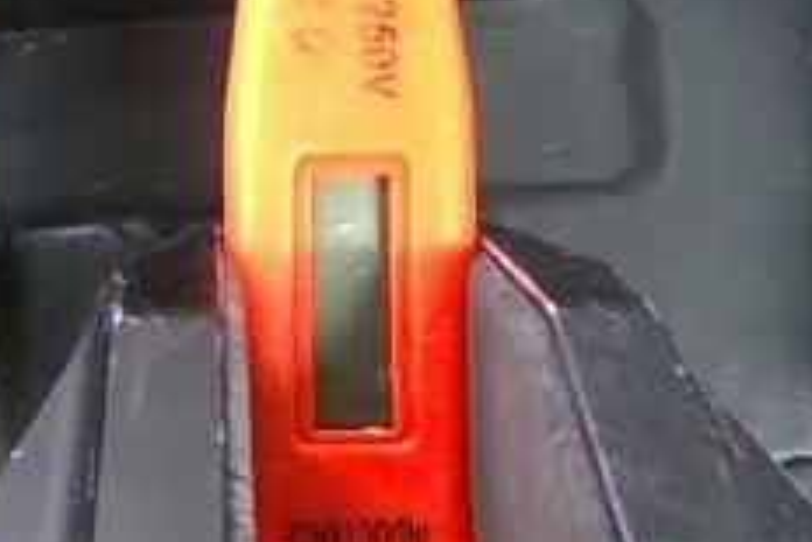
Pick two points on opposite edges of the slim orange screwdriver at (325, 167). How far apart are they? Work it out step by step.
Real span ≈ 1.6 cm
Opposite edges: (229, 169), (474, 165)
Span in the image = √((474 − 229)² + (169 − 165)²) = 245 px
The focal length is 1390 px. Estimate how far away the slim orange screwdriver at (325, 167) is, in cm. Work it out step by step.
Depth = focal length × real span / span in the image = 1390 × 1.6 / 245 = 9.1 cm
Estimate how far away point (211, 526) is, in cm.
6.5
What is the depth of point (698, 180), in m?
0.127
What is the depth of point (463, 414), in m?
0.091
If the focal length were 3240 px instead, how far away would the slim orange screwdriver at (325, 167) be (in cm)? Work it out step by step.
Depth = focal length × real span / span in the image = 3240 × 1.6 / 245 = 21.2 cm
